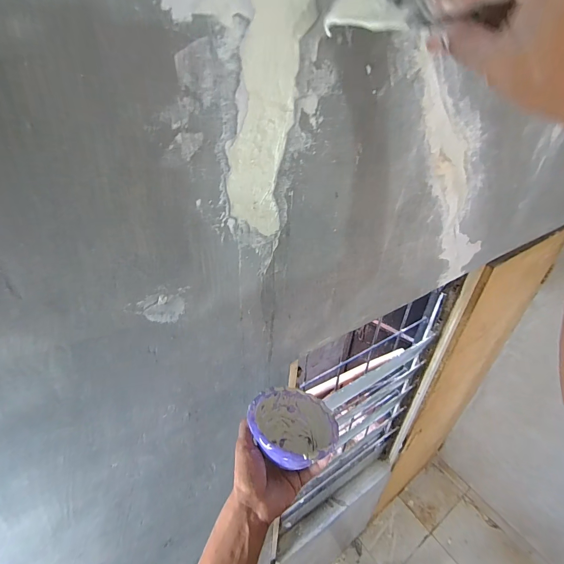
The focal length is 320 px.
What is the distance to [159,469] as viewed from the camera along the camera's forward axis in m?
0.503

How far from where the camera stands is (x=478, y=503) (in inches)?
83.20

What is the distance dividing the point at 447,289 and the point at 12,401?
1073mm

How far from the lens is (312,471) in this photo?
1.435 feet

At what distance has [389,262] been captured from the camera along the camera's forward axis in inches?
23.42

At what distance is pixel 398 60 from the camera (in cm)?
37.1

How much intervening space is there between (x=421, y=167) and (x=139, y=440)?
1.882ft

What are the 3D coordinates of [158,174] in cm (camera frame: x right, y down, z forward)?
(-11.0, -9.6, 28.7)

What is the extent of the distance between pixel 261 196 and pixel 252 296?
13.6cm

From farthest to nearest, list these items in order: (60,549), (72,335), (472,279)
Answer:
(472,279), (60,549), (72,335)

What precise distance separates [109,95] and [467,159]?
0.559 metres

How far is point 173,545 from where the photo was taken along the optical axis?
64.3cm

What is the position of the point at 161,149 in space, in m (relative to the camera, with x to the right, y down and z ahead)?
(-0.104, -0.114, 0.278)

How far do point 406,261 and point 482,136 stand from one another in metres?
0.242

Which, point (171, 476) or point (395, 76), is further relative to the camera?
point (171, 476)

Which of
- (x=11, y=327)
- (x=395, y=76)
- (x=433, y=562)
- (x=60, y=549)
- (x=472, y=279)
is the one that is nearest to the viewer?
(x=11, y=327)

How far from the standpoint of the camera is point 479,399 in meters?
2.069

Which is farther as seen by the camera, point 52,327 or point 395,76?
point 395,76

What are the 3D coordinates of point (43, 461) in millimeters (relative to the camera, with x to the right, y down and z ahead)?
(-272, 204, 368)

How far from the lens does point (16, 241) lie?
0.251m

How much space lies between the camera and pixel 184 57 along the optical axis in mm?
254

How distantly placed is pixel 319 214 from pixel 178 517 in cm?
61.1

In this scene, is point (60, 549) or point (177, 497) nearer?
point (60, 549)
